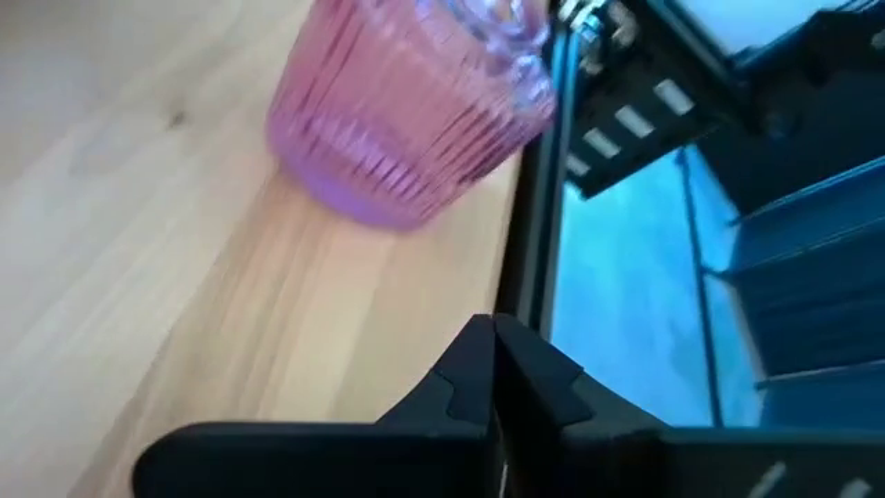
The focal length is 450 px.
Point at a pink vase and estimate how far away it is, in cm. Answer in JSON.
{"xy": [412, 98], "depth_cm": 11.6}
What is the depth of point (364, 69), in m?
0.114
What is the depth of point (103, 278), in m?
0.108
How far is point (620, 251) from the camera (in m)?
1.839
